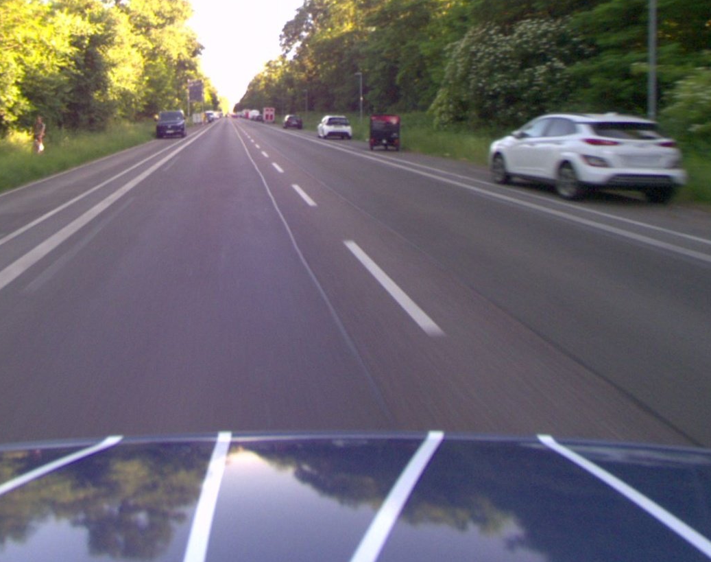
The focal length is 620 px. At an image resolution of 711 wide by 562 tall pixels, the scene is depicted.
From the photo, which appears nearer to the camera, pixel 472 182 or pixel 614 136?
pixel 614 136

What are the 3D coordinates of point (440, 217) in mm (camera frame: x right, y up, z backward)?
(1259, 1026, -10274)

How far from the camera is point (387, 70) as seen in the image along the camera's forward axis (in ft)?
198

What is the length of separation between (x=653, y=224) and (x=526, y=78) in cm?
1727

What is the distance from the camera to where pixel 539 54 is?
26209 mm

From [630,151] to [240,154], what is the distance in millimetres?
15543

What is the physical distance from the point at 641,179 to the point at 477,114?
22.7 m

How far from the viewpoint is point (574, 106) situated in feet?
82.6

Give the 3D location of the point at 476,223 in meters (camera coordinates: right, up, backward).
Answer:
(1.73, 0.91, -9.92)

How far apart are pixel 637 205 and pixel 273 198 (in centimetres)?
671

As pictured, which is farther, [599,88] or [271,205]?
[599,88]

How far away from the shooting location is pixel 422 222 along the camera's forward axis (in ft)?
32.3

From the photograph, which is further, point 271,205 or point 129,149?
point 129,149

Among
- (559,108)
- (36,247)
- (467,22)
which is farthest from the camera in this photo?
(467,22)

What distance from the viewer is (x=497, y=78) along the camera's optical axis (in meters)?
26.8

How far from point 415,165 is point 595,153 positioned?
9.22 meters

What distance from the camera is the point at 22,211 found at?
1066 centimetres

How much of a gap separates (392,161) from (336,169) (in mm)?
4141

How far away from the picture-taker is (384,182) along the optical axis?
49.2 feet

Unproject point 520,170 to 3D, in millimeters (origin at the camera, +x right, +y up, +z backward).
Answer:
(3260, 2296, -13484)

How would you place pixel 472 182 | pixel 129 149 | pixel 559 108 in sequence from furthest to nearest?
pixel 129 149
pixel 559 108
pixel 472 182

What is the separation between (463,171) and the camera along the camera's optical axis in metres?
18.8

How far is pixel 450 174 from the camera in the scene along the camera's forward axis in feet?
57.7
